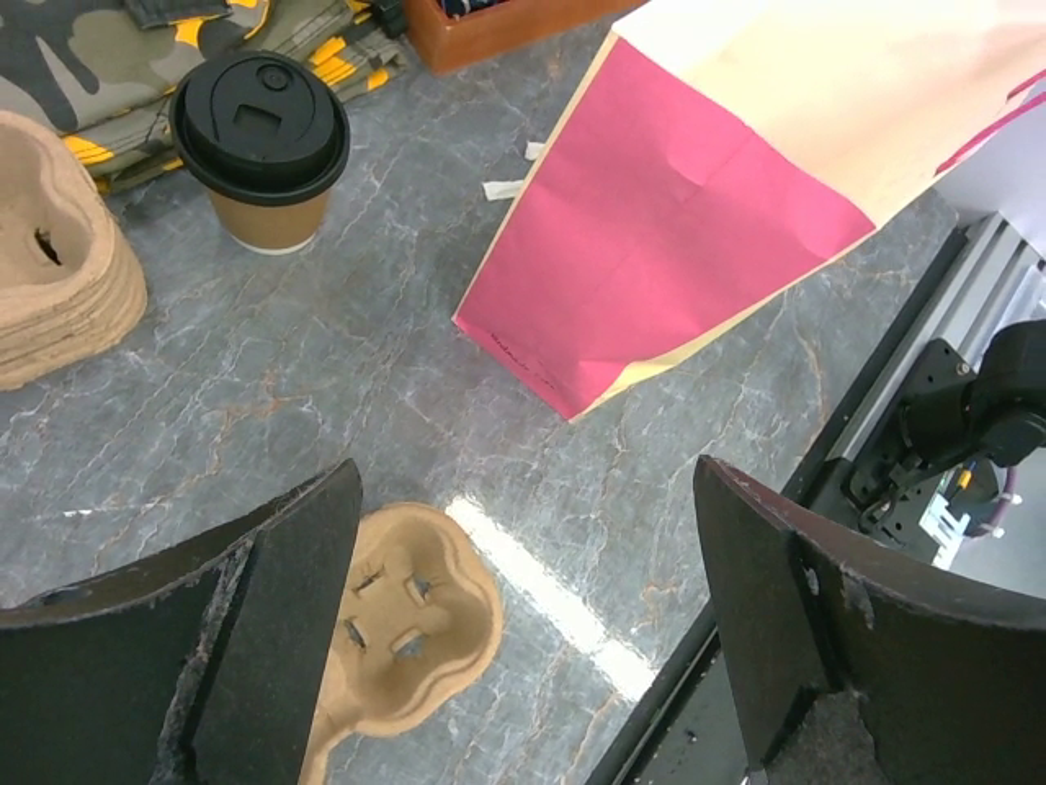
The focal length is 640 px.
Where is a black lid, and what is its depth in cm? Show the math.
Location: (259, 130)
Edges: (172, 129), (348, 129)
Size in pixels = 348 - 172 = 176 px
Physical size ≈ 8.8 cm
Distance from the camera = focal length · physical size / size in pixels = 640 · 8.8 / 176 = 32.0 cm
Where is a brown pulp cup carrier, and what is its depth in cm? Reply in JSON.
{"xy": [53, 203], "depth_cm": 28.4}
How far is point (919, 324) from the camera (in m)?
0.595
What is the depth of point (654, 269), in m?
0.273
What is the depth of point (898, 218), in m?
0.627
